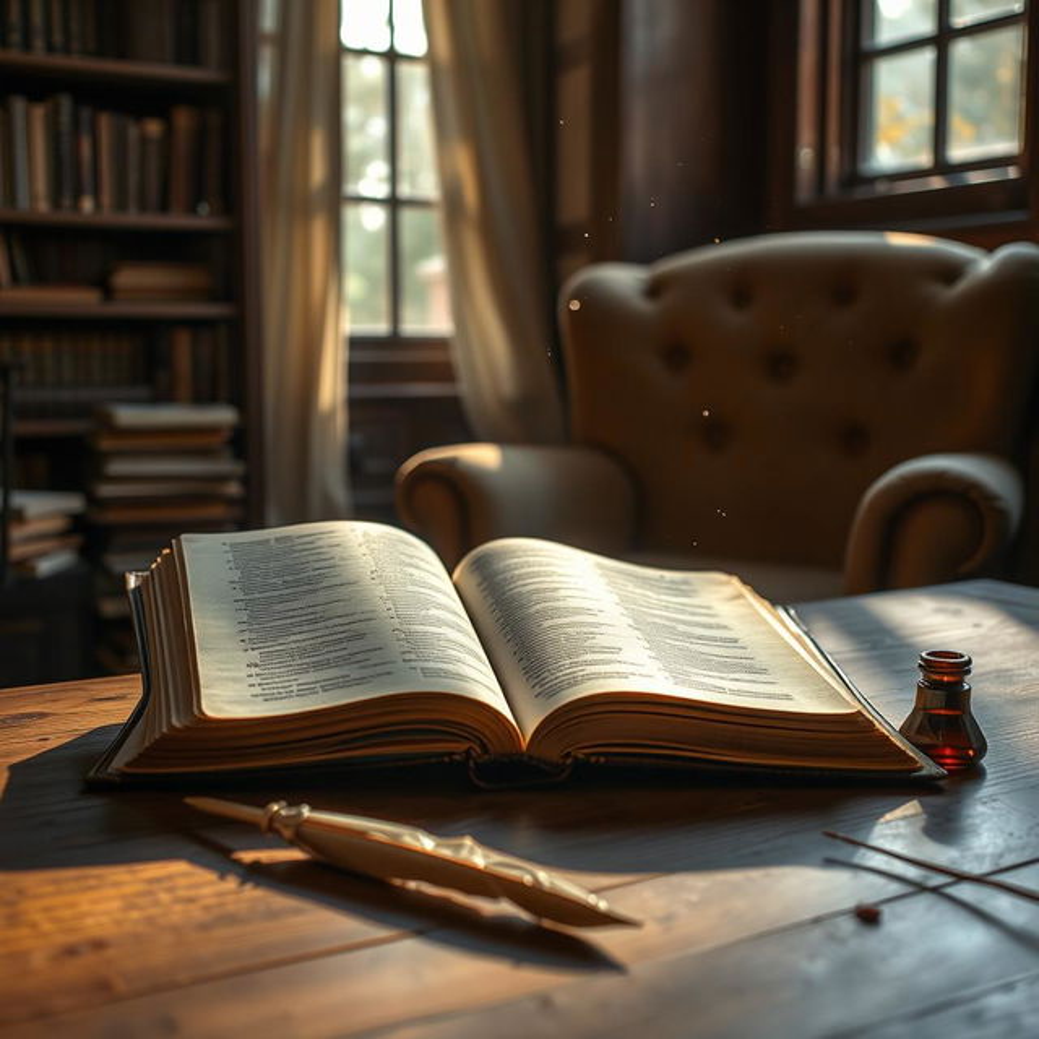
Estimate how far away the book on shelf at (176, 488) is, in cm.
268.2
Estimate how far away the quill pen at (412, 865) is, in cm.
61.9
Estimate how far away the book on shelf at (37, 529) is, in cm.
242.8
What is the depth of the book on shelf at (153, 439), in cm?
267.0
